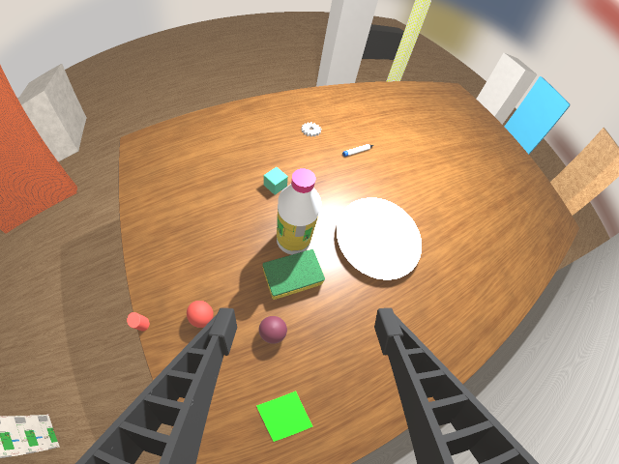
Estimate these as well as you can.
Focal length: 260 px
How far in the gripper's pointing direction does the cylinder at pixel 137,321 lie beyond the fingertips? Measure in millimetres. 170 millimetres
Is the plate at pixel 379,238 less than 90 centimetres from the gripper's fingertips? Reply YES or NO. YES
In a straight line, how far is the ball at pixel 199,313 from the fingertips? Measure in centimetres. 29.5 centimetres
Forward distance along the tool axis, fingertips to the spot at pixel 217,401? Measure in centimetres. 12.0 centimetres
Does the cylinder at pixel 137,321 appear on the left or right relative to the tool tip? left
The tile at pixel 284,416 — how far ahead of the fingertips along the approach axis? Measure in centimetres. 11.3 centimetres
